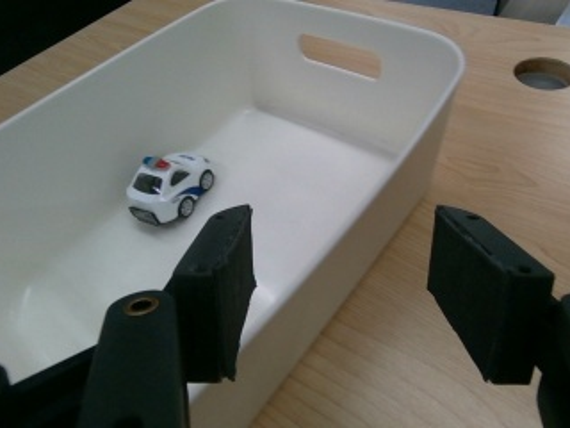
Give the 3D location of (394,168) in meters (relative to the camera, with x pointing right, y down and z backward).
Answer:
(0.045, -0.019, -0.156)

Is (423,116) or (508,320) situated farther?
(423,116)

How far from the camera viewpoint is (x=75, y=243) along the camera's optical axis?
0.281 metres

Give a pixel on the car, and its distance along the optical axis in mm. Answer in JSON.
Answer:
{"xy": [168, 188], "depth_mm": 265}

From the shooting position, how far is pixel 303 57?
0.291 metres

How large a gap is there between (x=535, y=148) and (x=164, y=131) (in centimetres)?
27.6

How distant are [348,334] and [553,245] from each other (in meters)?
0.135

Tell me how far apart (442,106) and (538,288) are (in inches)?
5.10

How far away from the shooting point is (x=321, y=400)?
0.635 feet

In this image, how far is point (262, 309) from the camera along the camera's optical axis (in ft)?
0.756

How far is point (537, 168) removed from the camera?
25.8 centimetres

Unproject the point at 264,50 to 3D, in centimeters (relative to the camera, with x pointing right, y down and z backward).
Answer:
(-1.6, -13.0, -30.9)

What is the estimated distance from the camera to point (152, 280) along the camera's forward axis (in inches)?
10.13

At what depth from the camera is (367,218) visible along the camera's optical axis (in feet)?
0.523

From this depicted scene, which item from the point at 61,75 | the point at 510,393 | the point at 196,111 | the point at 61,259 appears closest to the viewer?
the point at 510,393

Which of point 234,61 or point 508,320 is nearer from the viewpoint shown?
point 508,320

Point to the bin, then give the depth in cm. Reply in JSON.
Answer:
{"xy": [396, 98], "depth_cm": 25.7}

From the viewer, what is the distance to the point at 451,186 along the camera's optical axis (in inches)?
10.30

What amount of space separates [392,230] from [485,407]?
10.0 cm
